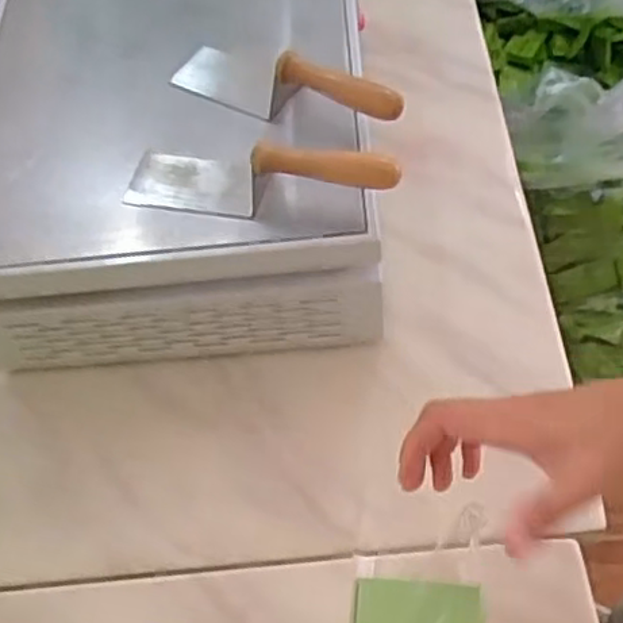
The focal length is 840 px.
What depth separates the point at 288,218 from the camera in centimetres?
57.2

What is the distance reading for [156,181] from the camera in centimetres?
59.9

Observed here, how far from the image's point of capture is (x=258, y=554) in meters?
0.583

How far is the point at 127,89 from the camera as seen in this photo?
0.657 m

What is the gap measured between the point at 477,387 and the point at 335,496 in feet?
0.473

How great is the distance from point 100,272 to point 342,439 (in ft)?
0.711

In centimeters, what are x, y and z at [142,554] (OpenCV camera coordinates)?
(-11.9, 17.2, 59.2)

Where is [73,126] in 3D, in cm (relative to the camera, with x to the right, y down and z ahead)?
(-18.2, -14.1, 64.2)

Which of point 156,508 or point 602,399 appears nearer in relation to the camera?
point 602,399

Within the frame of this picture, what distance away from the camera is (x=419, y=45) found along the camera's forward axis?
2.828 feet

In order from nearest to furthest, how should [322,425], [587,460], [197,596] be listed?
[587,460]
[197,596]
[322,425]

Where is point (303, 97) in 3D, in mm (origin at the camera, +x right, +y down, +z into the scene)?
(-6, -156, 609)

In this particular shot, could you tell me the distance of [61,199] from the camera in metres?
0.606

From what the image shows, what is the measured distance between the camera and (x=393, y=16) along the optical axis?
2.861ft

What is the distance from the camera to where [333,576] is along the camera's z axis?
1.863 ft

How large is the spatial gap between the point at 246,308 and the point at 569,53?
1067mm

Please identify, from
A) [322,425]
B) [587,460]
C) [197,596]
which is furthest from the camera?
[322,425]

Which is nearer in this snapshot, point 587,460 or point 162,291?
point 587,460

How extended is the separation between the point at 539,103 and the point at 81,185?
2.464 ft

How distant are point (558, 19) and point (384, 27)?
2.240 ft

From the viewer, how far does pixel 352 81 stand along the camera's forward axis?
0.580m

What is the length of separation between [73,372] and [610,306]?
928 millimetres
